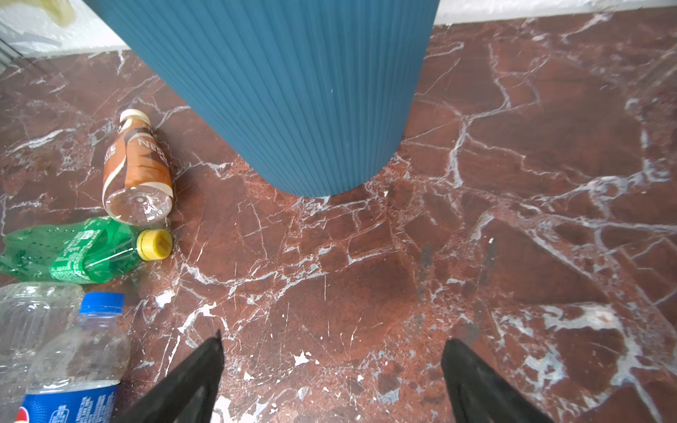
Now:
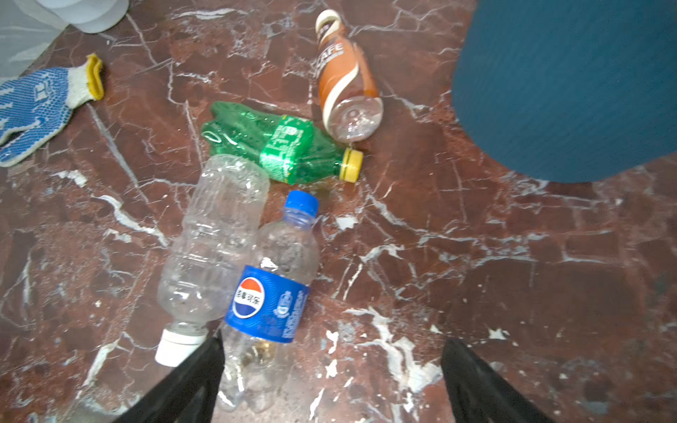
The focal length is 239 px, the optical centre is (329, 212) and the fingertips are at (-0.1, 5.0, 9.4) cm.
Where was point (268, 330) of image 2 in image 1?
out of view
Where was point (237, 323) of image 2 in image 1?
out of view
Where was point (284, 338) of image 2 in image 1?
out of view
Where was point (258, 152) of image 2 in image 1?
[48, 268]
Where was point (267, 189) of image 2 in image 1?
[77, 296]
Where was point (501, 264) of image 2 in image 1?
[299, 287]
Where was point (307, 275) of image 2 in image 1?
[107, 373]
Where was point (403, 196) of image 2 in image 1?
[213, 254]
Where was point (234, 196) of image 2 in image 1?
[15, 324]
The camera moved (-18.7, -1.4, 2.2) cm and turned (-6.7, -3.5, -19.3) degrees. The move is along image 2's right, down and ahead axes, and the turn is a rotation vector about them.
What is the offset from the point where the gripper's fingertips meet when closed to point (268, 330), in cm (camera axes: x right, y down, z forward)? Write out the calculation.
Same point in image 1: out of view, so can't triangulate
Depth by eye ≈ 16.8 cm
Right of the camera ≈ -4.3 cm
Down from the camera ≈ 7.8 cm
From the fingertips = (right, down, depth) − fingertips = (-4.3, 7.8, 16.8) − (-0.1, 5.0, 9.4) = (-4.2, 2.8, 7.4) cm
If I closed now, would that point be between the fingertips? no
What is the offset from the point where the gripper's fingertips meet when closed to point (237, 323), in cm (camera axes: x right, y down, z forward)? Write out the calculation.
Same point in image 1: out of view, so can't triangulate
Depth by eye ≈ 16.9 cm
Right of the camera ≈ -6.5 cm
Down from the camera ≈ 7.3 cm
From the fingertips = (right, down, depth) − fingertips = (-6.5, 7.3, 16.9) − (-0.1, 5.0, 9.4) = (-6.4, 2.3, 7.5) cm
If I closed now, would that point be between the fingertips? no
